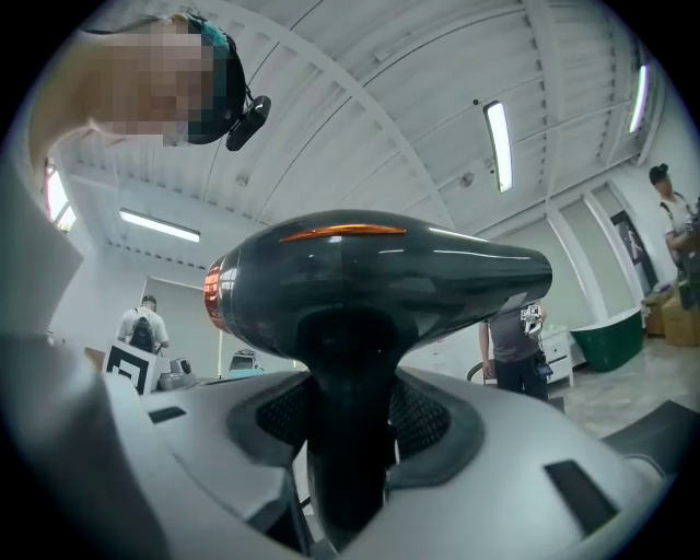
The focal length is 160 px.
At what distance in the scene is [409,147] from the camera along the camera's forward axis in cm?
120.8

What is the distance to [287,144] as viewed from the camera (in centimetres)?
119.9

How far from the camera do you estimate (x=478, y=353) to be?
220.5 centimetres

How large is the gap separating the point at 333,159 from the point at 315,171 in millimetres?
225

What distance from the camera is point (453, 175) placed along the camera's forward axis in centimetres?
160.7

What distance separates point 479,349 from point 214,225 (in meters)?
4.309

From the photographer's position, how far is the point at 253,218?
194.0 cm

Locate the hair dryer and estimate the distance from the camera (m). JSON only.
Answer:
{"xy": [372, 275], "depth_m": 0.055}

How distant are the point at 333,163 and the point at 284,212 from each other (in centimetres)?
90.4

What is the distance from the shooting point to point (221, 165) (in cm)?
118.3

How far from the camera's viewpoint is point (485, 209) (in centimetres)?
220.7

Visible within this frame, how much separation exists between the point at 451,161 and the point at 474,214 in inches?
50.59

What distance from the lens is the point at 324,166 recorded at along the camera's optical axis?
1489 millimetres

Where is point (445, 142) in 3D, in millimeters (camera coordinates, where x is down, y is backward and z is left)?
(-1482, -1288, -976)

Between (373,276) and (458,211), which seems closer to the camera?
(373,276)

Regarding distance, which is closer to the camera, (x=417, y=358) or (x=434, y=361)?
(x=434, y=361)

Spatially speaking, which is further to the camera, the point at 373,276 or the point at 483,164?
the point at 483,164

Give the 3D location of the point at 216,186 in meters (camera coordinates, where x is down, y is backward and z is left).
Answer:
(-1.078, -1.365, 1.531)
